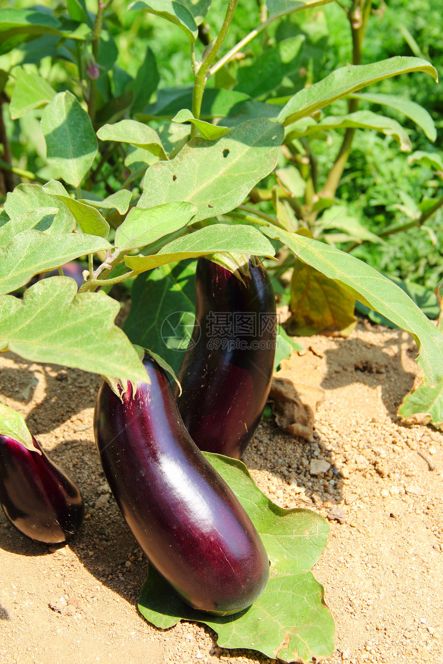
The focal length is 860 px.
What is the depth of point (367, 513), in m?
0.683
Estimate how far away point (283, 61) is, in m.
0.904
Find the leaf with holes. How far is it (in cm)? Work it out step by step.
Pixel: (215, 170)
Endpoints: (138, 204), (282, 139)
Size in the image = sqrt((282 - 138)^2 + (204 - 139)^2) = 158 px
True size ≈ 12.0 cm
Distance from the camera = focal length * true size / size in the image = 860 * 12.0 / 158 = 65.3 cm
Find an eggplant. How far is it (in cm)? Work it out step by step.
Pixel: (177, 499)
Endpoints: (105, 383), (239, 610)
Size in the image = sqrt((239 - 105)^2 + (610 - 383)^2) = 264 px
True size ≈ 18.0 cm
Distance from the camera = focal length * true size / size in the image = 860 * 18.0 / 264 = 58.6 cm
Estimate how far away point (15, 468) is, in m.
0.603
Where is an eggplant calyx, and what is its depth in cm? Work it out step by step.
Pixel: (233, 263)
Endpoints: (206, 256), (250, 272)
Size in the image = sqrt((250 - 206)^2 + (272 - 256)^2) = 47 px
True size ≈ 3.6 cm
Distance from the camera = focal length * true size / size in the image = 860 * 3.6 / 47 = 65.9 cm
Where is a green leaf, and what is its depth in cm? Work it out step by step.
Pixel: (348, 85)
Endpoints: (279, 114), (425, 59)
Size in the image = sqrt((425 - 279)^2 + (114 - 59)^2) = 156 px
True size ≈ 12.8 cm
Distance from the camera = focal length * true size / size in the image = 860 * 12.8 / 156 = 70.6 cm
